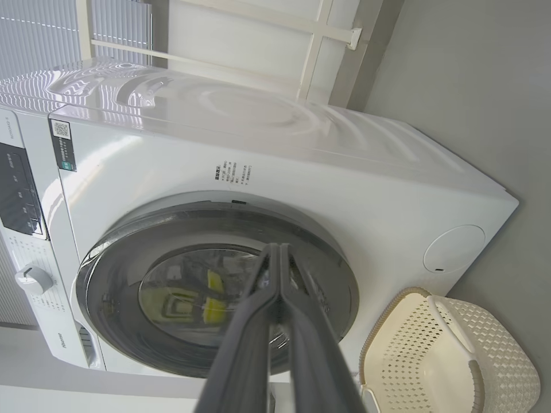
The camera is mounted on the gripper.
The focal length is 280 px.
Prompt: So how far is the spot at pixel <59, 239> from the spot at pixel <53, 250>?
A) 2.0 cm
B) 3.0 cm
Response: B

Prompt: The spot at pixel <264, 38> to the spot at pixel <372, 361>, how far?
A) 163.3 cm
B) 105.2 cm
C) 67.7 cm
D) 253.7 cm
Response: B

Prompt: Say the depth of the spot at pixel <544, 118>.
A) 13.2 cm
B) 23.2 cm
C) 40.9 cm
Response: C

